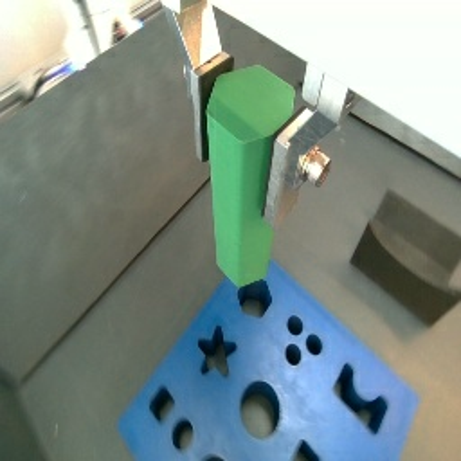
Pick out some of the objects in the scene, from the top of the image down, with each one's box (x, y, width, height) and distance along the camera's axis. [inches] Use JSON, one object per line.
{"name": "dark gray curved block", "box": [351, 193, 110, 131], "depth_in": 15.4}
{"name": "blue shape sorting board", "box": [119, 263, 299, 198], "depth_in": 11.7}

